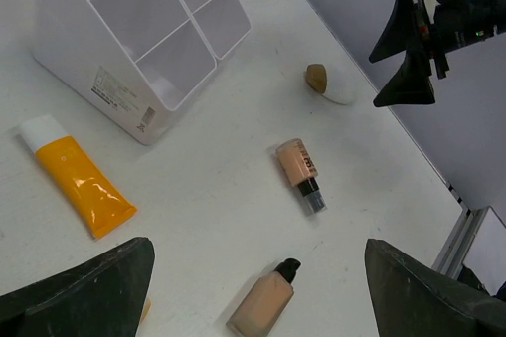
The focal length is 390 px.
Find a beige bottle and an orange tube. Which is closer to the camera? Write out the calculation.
Beige bottle: pixel (263, 304), depth: about 37.9 cm
Orange tube: pixel (80, 185), depth: about 33.8 cm
Comparison: 33.8 < 37.9
Answer: orange tube
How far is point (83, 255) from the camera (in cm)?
33.3
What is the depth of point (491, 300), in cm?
8.7
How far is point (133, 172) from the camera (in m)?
0.388
